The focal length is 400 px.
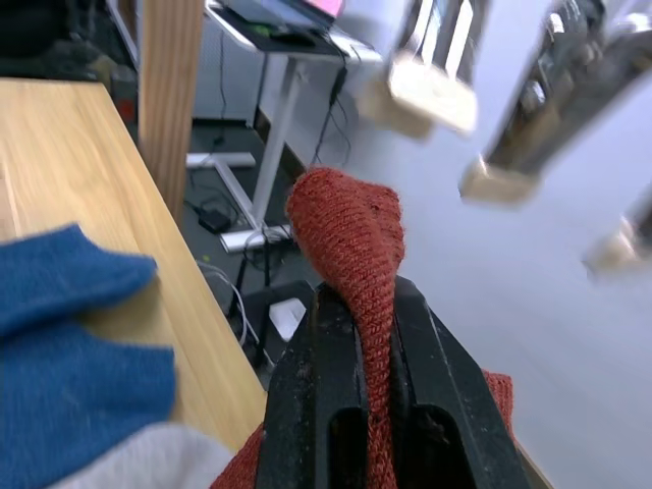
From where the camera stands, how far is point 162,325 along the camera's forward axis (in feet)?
0.86

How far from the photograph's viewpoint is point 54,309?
225 millimetres

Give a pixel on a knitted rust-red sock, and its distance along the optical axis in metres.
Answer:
[350,230], 0.079 metres

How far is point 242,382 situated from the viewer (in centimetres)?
25.0

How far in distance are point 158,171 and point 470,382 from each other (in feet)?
1.53

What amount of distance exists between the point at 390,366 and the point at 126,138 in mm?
426

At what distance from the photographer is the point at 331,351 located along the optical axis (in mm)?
63

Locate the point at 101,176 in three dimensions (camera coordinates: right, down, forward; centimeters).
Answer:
(-20.3, -6.0, 35.8)

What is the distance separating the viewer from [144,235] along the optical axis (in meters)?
0.32

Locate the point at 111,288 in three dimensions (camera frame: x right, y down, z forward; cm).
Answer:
(-13.3, 2.8, 24.6)

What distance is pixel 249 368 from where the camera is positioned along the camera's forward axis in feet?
0.85

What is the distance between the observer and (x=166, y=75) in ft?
1.31

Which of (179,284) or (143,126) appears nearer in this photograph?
(179,284)

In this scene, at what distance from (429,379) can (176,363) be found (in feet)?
0.71

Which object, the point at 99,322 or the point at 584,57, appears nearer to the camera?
the point at 584,57

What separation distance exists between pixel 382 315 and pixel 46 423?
204mm

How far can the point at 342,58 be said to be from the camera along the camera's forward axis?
1.02m

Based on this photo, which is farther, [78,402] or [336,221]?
[78,402]
